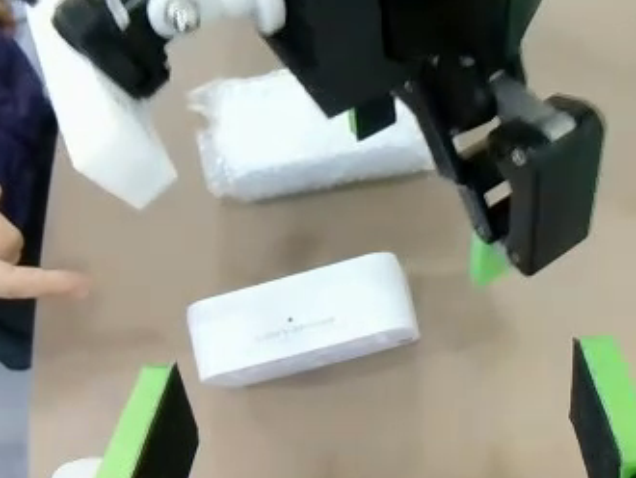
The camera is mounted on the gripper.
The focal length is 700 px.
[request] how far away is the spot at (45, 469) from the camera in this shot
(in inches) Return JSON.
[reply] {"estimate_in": 19}
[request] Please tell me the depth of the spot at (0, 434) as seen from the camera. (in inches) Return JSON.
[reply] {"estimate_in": 60}
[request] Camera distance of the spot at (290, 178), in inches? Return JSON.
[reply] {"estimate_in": 19}
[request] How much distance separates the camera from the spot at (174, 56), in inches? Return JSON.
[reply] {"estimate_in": 23}
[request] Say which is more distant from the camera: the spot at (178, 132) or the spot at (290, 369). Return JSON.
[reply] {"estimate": "spot at (178, 132)"}
